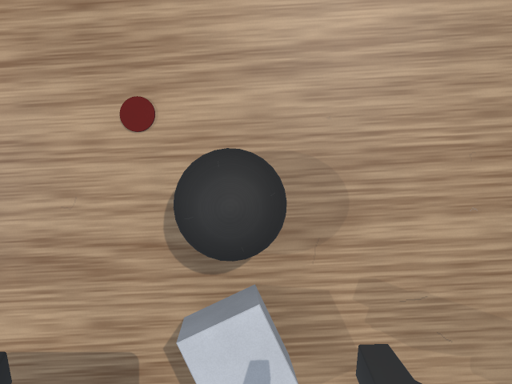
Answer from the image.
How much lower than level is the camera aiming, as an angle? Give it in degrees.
86°
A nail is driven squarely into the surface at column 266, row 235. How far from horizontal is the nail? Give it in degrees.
38°
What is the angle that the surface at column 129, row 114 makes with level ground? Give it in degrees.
0°
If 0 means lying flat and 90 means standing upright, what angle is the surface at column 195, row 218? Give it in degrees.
36°
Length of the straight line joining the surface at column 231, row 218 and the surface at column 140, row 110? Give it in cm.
9.2cm
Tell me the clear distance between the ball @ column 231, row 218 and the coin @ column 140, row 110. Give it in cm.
3.8cm
